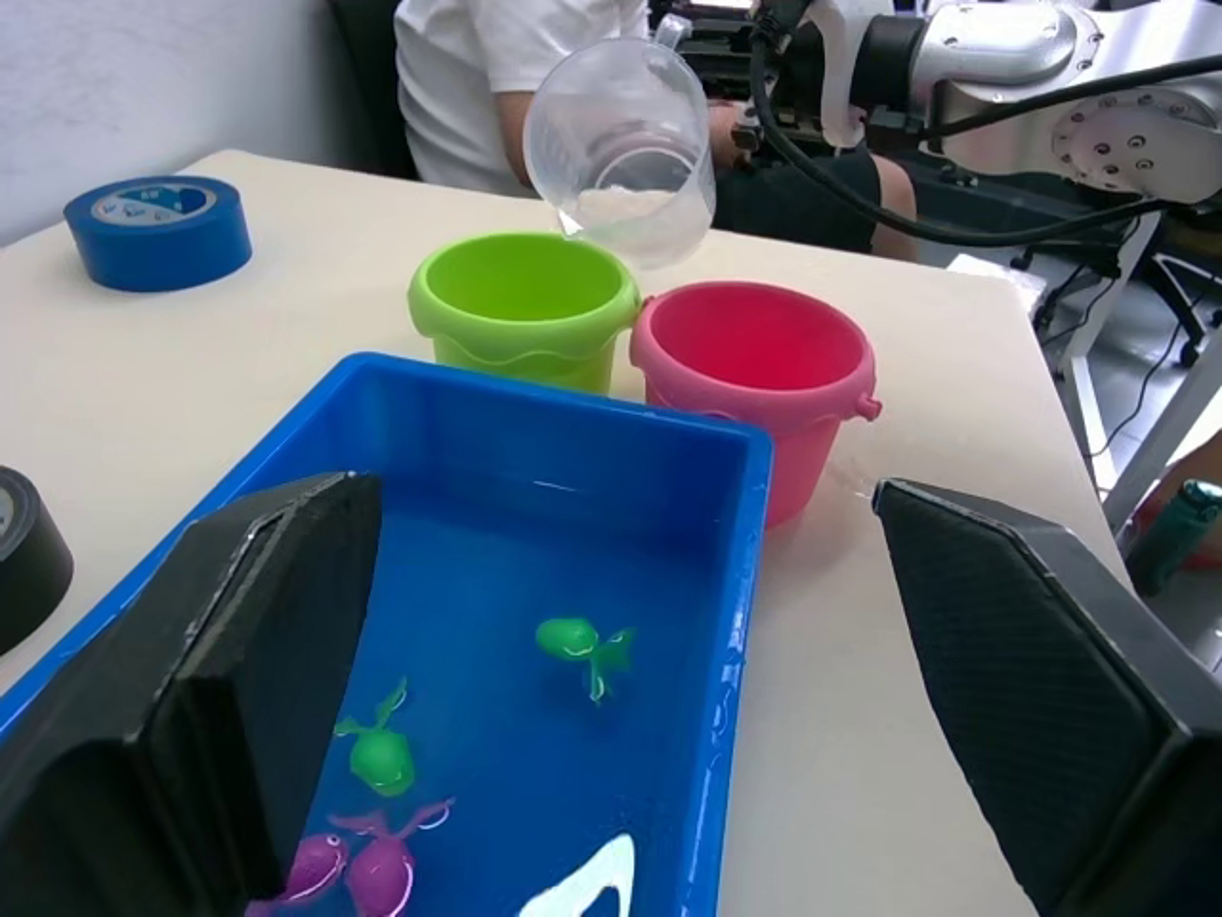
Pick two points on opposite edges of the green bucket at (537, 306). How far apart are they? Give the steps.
Actual size ≈ 11.1 cm
Edge pixels: (411, 281), (630, 325)
Apparent size = √((630 - 411)² + (325 - 281)²) = 223 px
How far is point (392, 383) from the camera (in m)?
0.336
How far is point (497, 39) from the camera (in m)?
0.848
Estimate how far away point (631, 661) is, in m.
0.293
